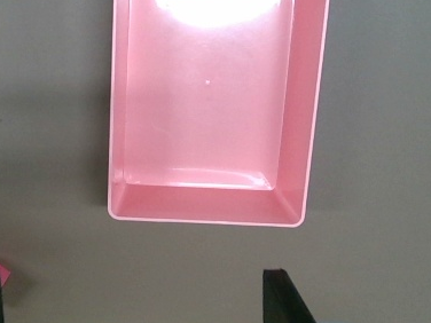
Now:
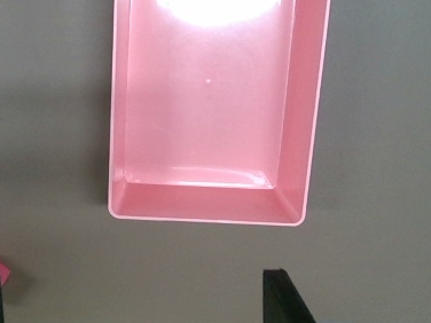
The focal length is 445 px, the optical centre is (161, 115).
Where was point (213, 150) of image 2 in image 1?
[213, 151]
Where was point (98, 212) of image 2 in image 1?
[97, 213]
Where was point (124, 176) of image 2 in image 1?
[123, 178]
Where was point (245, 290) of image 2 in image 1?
[245, 291]
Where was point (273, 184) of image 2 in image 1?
[272, 185]
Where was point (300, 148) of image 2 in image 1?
[300, 149]
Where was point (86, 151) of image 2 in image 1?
[86, 153]
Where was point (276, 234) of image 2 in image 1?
[276, 235]
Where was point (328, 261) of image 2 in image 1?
[327, 262]
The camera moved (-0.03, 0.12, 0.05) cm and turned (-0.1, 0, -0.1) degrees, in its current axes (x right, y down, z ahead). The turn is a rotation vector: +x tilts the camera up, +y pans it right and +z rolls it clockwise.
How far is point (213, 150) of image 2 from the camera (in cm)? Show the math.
Same point in image 1: (213, 151)
Lens distortion: small
Corrected for the turn = (213, 151) rotated by (0.1, 0, 0.1) degrees = (213, 150)
Parallax in x = 213 - 213 = 0 px, too small to triangulate
Depth: about 62.9 cm
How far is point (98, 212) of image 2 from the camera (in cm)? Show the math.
Same point in image 1: (97, 213)
Lens distortion: small
Corrected for the turn = (97, 213) rotated by (0.1, 0, 0.1) degrees = (97, 212)
Parallax in x = 97 - 98 = -1 px, too small to triangulate
Depth: about 64.8 cm
